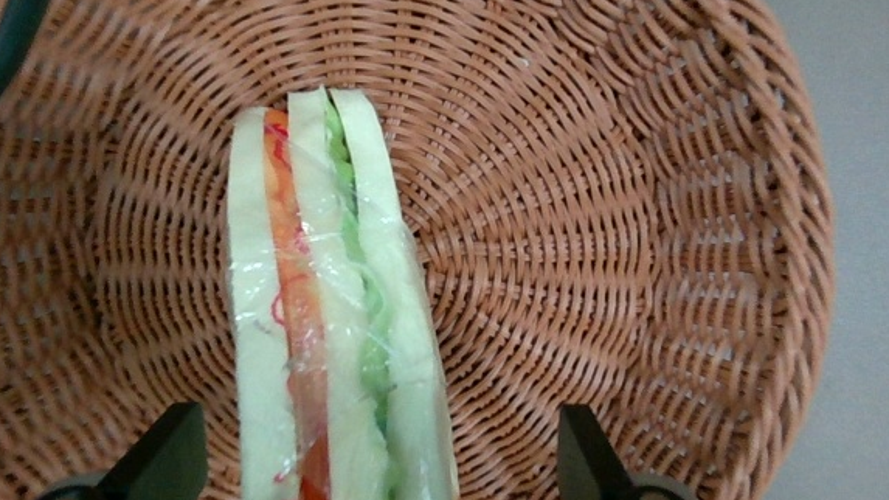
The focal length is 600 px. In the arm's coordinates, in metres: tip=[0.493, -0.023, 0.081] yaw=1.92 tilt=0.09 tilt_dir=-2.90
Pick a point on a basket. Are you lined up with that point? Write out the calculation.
Basket: pixel (629, 151)
Spot straight below the gripper: (386, 413)
Offset right in the image ≈ 0.087 m
Offset up in the image ≈ 0.073 m
Image right, in the arm's axes = (cos(yaw), sin(yaw)) = (cos(1.92), sin(1.92)) = (-0.342, 0.940)
Image up, in the arm's axes = (-sin(yaw), cos(yaw)) = (-0.940, -0.342)
Move = offset right × image right + offset up × image up = 0.087 × (-0.342, 0.940) + 0.073 × (-0.940, -0.342) = (-0.098, 0.057) m
New position = tip + move = (0.493, -0.023) + (-0.098, 0.057) = (0.395, 0.034) m
Distance to move = √((-0.098)² + 0.057²) = 0.113 m
Lined up (within 0.02 m)? 0.113 ≥ 0.02, so no
